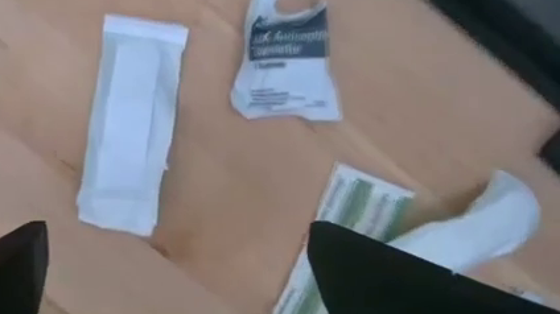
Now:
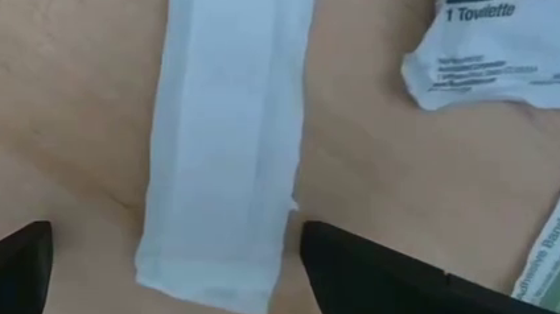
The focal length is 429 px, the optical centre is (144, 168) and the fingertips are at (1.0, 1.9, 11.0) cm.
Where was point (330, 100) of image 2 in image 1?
[195, 112]
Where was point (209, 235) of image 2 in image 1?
[120, 185]
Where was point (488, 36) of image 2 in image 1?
[275, 78]
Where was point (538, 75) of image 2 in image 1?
[306, 101]
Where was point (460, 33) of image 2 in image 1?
[259, 76]
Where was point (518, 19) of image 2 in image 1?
[289, 70]
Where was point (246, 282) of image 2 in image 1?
[140, 214]
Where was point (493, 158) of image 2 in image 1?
[292, 150]
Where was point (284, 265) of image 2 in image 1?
[162, 204]
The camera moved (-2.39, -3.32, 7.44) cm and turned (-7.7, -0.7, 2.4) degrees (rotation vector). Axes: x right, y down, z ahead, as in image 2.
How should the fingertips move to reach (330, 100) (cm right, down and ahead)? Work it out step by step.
Match in image 1: (195, 112)
Lens distortion: small
Without the rotation = (195, 112) rotated by (7.7, 0.7, -2.4) degrees = (198, 50)
Shift in x = 198 − 330 = -132 px
Pixels from centre = 198 − 144 = 54 px
Depth = (focal length × move right − pixels from centre × move ahead) / shift = (429 × (-2.39) − 54 × 7.44) / (-132) = (-1025.31 − 401.76) / (-132) = -1427.07 / (-132) = 10.8 cm
Right of the camera = (x − centre x) × depth / focal length = (330 − 144) × 10.8 / 429 = 4.7 cm
Down from the camera = (y − centre y) × depth / focal length = (100 − 168) × 10.8 / 429 = -1.7 cm
Offset = (right, down, depth) − fingertips = (4.7, -1.7, 10.8) − (1.0, 1.9, 11.0) = (3.7, -3.6, -0.2) cm
Between the fingers? no
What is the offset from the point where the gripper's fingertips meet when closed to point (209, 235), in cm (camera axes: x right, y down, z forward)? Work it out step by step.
Match in image 1: (120, 185)
Lens distortion: small
Without the rotation = (120, 185) rotated by (7.7, 0.7, -2.4) degrees = (125, 128)
Shift in y = 128 − 235 = -107 px
Pixels from centre = 128 − 168 = -40 px
Depth = (focal length × move down − pixels from centre × move ahead) / shift = (429 × (-3.32) − (-40) × 7.44) / (-107) = (-1424.28 − (-297.6)) / (-107) = -1126.68 / (-107) = 10.5 cm
Right of the camera = (x − centre x) × depth / focal length = (209 − 144) × 10.5 / 429 = 1.6 cm
Down from the camera = (y − centre y) × depth / focal length = (235 − 168) × 10.5 / 429 = 1.6 cm
Offset = (right, down, depth) − fingertips = (1.6, 1.6, 10.5) − (1.0, 1.9, 11.0) = (0.6, -0.3, -0.5) cm
Between the fingers? yes
